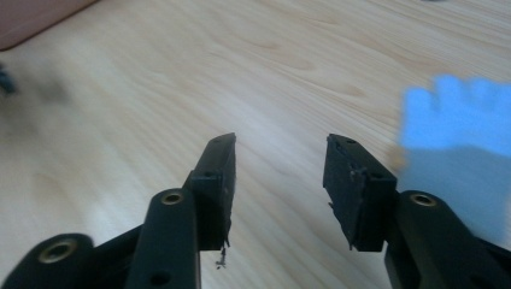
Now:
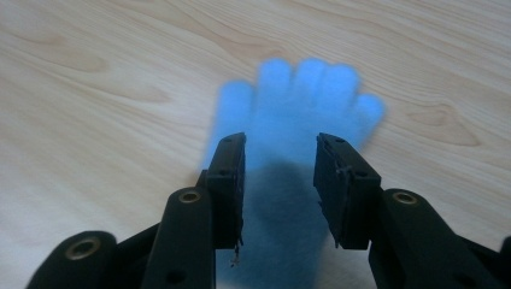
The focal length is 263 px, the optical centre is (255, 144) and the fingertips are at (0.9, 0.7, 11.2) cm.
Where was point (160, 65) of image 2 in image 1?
[353, 70]
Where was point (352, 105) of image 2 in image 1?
out of view
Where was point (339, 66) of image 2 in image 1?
[504, 86]
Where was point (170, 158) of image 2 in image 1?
[371, 134]
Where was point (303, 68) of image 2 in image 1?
[473, 84]
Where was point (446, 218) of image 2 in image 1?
out of view
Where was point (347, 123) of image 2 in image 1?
out of view
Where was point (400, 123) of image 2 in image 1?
out of view
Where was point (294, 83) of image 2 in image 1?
[470, 95]
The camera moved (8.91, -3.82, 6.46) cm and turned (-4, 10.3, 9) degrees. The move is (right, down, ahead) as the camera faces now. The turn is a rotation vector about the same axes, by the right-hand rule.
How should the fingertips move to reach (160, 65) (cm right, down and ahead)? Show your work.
In image 1: (353, 70)
Lens distortion: small
Corrected for the turn = (353, 70) rotated by (4, -10.3, -9) degrees = (290, 43)
Disparity in x = 290 - 160 = 130 px
Pixels from centre = 290 - 255 = 35 px
Depth = (focal length × move right - pixels from centre × move ahead) / disparity = (263 × 8.91 - 35 × 6.46) / 130 = (2343.33 - 226.1) / 130 = 2117.23 / 130 = 16.3 cm
Right of the camera = (x - centre x) × depth / focal length = (160 - 255) × 16.3 / 263 = -5.9 cm
Down from the camera = (y - centre y) × depth / focal length = (65 - 144) × 16.3 / 263 = -4.9 cm
From the fingertips = (right, down, depth) - fingertips = (-5.9, -4.9, 16.3) - (0.9, 0.7, 11.2) = (-6.8, -5.6, 5.1) cm
Between the fingers? no
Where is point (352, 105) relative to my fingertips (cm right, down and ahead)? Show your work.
In image 1: out of view, so can't triangulate
Depth by eye ≈ 13.8 cm
Right of the camera = (x - centre x) × depth / focal length = (352 - 255) × 13.8 / 263 = 5.1 cm
Down from the camera = (y - centre y) × depth / focal length = (105 - 144) × 13.8 / 263 = -2.0 cm
From the fingertips = (right, down, depth) - fingertips = (5.1, -2.0, 13.8) - (0.9, 0.7, 11.2) = (4.2, -2.7, 2.6) cm
Between the fingers? no
